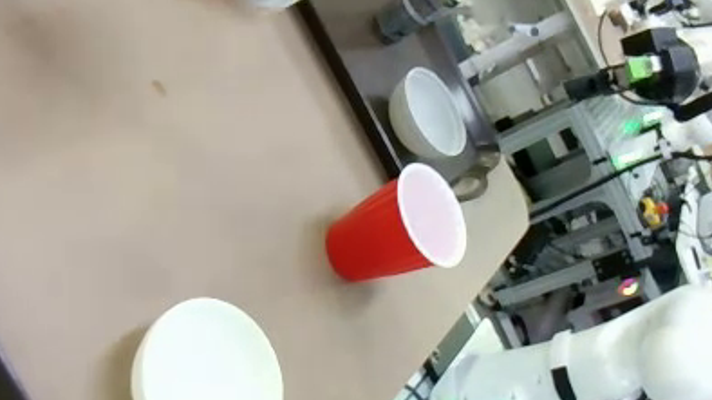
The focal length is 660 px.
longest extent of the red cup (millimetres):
128
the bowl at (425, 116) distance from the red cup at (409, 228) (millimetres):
243
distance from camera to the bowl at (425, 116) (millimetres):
744
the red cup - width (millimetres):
77
